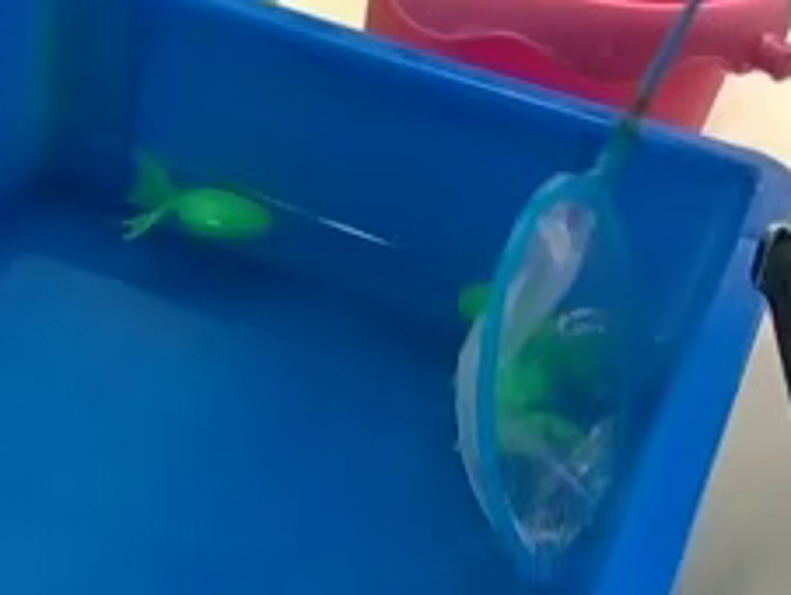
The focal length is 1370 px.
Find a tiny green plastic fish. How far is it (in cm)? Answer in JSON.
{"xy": [222, 215], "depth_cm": 34.8}
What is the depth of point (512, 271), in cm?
27.4
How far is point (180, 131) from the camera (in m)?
0.340
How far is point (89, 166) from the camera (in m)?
0.360
